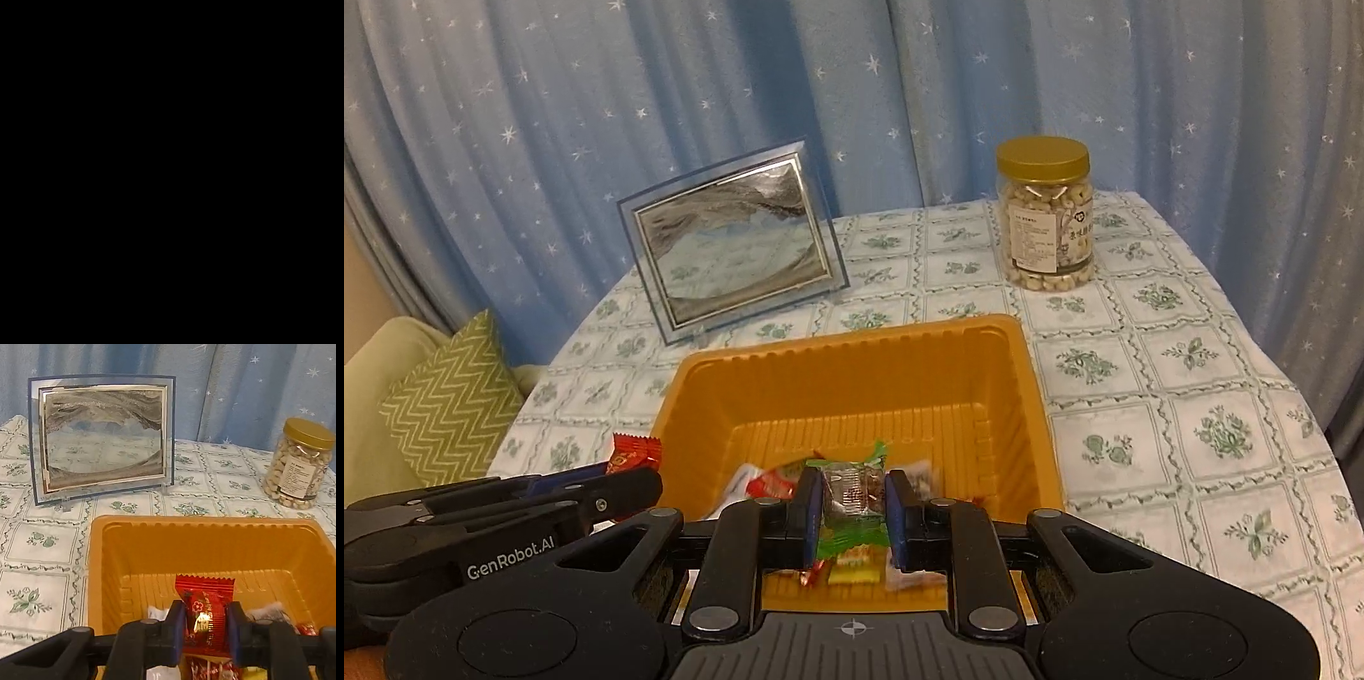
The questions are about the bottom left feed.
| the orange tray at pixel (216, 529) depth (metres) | 0.334 |
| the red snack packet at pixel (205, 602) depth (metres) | 0.145 |
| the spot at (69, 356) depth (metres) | 0.586 |
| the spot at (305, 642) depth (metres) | 0.085 |
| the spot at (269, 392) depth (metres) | 0.698 |
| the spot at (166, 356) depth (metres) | 0.570 |
